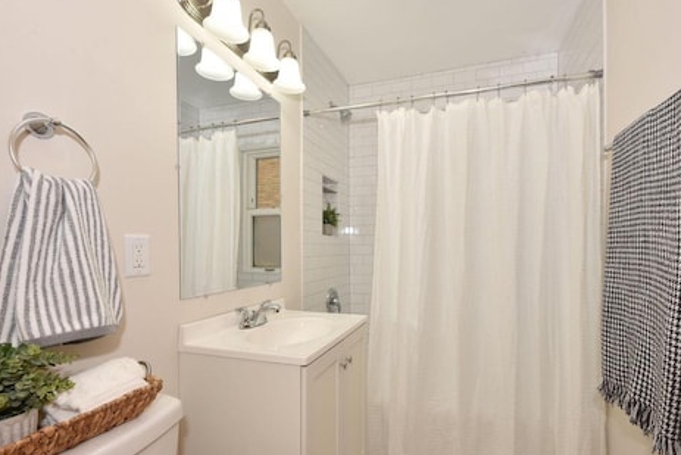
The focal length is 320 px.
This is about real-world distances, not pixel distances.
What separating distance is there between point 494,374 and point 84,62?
194 centimetres

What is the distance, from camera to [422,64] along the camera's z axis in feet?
7.47

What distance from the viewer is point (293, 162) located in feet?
6.15

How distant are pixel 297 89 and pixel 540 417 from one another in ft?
6.51

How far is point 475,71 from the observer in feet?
7.43

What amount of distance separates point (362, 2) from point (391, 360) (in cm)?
191

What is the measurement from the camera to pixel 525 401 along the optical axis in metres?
1.47

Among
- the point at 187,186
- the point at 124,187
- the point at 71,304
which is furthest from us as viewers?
the point at 187,186

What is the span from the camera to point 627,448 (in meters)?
1.15

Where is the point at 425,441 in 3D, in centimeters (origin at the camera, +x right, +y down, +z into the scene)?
(46, 112, 159)

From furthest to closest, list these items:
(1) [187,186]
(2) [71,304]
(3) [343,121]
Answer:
(3) [343,121] > (1) [187,186] > (2) [71,304]

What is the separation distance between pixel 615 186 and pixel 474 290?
75cm

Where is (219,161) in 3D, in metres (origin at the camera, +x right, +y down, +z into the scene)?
(-0.49, -0.27, 1.41)

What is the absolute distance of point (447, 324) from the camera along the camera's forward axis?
1.60m

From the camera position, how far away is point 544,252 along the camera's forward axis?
57.9 inches

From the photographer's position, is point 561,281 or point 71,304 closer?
point 71,304

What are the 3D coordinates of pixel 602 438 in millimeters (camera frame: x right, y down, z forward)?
(1197, 961, 1309)

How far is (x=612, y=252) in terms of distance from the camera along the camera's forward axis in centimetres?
111

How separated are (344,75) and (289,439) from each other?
2.36m

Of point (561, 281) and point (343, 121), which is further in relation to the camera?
point (343, 121)

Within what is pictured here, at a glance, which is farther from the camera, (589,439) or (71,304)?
(589,439)

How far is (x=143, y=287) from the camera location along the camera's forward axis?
3.51 ft

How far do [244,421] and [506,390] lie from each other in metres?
1.20
